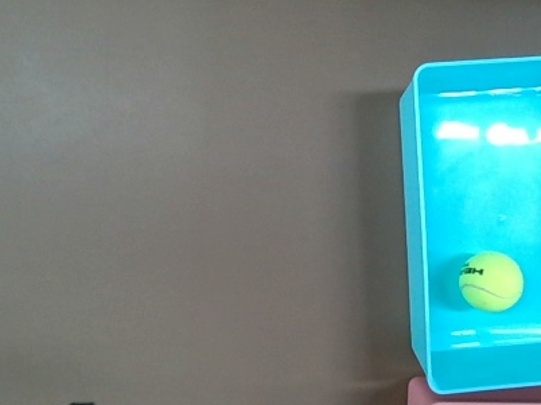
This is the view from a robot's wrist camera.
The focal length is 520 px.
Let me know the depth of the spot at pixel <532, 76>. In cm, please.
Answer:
approx. 54.5 centimetres
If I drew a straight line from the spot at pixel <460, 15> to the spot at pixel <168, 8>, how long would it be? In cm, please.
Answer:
approx. 32.7 centimetres
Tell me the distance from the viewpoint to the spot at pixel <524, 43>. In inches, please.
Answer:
approx. 23.1 inches
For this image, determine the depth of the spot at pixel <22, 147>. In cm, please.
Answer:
approx. 59.3 centimetres
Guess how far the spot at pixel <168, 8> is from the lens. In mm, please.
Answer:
approx. 591 millimetres
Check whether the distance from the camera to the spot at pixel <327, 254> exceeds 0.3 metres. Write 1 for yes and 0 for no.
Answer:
1
